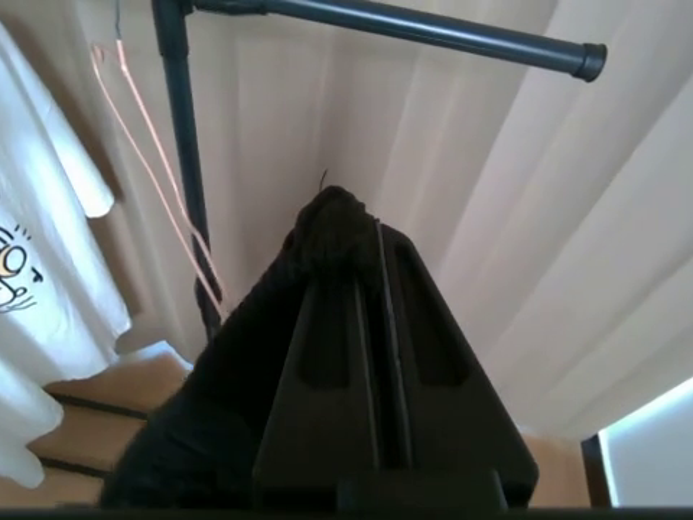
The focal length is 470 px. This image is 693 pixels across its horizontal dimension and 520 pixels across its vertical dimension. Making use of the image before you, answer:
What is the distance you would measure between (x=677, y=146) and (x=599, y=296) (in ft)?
1.18

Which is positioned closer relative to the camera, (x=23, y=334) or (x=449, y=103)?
(x=449, y=103)

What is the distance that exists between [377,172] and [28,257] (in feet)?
1.75

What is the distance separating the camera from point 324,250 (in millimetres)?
104

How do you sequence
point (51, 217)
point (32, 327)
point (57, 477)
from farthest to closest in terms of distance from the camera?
point (57, 477), point (32, 327), point (51, 217)

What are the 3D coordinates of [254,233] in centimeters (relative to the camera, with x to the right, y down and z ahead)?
(-18.3, -5.3, 92.5)

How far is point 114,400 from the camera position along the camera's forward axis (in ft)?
4.10

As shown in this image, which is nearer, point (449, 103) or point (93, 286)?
point (449, 103)

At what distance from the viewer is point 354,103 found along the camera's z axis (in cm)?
67.8

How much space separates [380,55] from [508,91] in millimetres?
174

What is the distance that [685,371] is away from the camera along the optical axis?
1073mm

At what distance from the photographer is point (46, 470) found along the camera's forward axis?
3.757 ft

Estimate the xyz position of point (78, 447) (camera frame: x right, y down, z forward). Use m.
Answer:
(-0.683, 0.476, 1.166)

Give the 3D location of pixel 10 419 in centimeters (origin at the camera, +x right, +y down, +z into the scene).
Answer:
(-61.3, 29.1, 82.9)

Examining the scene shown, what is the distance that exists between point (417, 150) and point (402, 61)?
146 mm

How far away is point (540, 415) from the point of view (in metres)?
1.36

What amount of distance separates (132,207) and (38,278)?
23.0cm

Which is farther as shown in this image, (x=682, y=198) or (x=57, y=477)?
(x=57, y=477)

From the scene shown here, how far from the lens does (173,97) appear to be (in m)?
0.37

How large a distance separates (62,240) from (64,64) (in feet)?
0.82

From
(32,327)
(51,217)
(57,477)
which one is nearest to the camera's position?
(51,217)

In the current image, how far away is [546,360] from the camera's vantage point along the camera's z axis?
3.722 ft

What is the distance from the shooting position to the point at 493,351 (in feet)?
3.71
